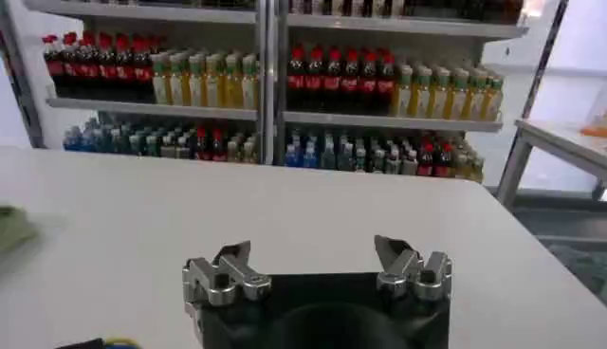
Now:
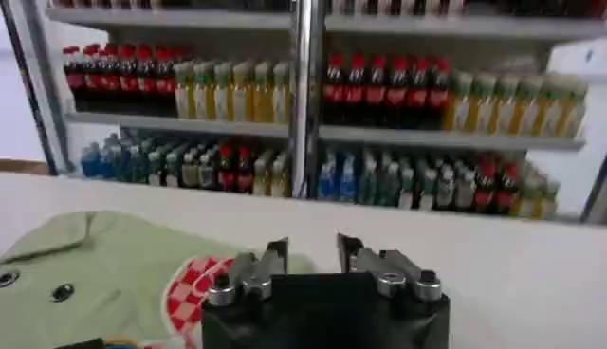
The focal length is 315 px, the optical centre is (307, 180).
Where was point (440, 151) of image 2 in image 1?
[388, 132]
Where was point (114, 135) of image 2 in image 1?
[93, 119]
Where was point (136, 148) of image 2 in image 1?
[117, 131]
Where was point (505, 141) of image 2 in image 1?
[440, 124]
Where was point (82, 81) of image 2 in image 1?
[62, 68]
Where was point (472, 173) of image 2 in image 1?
[415, 150]
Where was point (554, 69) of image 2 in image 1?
[484, 62]
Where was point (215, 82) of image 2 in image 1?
[190, 70]
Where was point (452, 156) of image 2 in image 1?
[399, 136]
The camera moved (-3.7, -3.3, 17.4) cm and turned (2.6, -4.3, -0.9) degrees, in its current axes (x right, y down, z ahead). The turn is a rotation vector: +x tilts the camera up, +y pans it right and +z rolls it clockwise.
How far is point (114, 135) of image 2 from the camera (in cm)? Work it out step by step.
Same point in image 1: (93, 119)
Lens distortion: small
Without the rotation = (93, 119) rotated by (-2.6, 4.3, 0.9) degrees = (128, 133)
Disparity in x = 128 − 114 = 14 px
Pixels from centre = 128 − 307 = -179 px
Depth = (focal length × move right − pixels from centre × move ahead) / disparity = (315 × (-3.7) − (-179) × 17.4) / 14 = (-1165.5 − (-3114.6)) / 14 = 1949.1 / 14 = 139.2 cm
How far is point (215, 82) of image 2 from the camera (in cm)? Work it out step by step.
Same point in image 1: (190, 70)
Lens distortion: small
Without the rotation = (190, 70) rotated by (-2.6, 4.3, 0.9) degrees = (219, 87)
Disparity in y = 87 − 82 = 5 px, too small to triangulate
Estimated depth ≈ 115.4 cm
